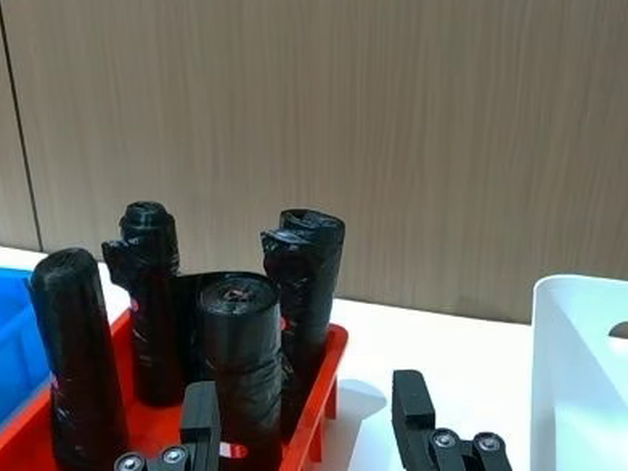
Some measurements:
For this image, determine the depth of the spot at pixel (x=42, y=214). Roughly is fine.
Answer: 73 cm
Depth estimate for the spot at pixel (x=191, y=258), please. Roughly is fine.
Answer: 70 cm
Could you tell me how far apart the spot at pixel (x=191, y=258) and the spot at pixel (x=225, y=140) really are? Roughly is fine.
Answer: 15 cm
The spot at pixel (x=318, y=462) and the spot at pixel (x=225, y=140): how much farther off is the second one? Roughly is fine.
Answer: 18 cm
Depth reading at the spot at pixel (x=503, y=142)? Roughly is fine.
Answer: 56 cm
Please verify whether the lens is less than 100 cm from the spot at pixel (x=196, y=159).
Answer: yes
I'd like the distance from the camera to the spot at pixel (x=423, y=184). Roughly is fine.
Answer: 59 cm
